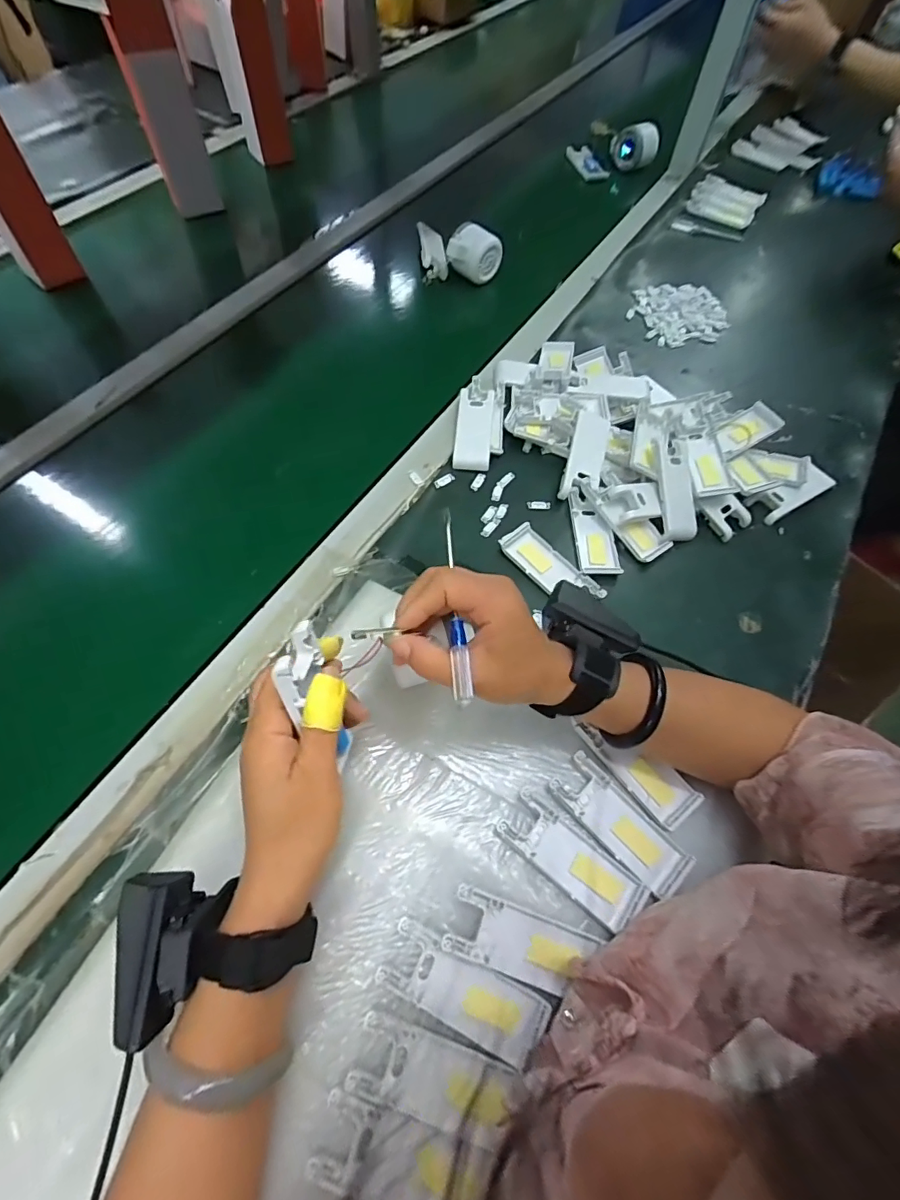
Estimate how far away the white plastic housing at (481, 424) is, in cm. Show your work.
Edge pixels: (480, 376), (469, 471)
True span ≈ 10.7 cm
Apparent span = √((480 - 469)² + (471 - 376)²) = 96 px
Focal length ≈ 500 px
Depth = focal length · true span / apparent span = 500 · 10.7 / 96 = 55.7 cm
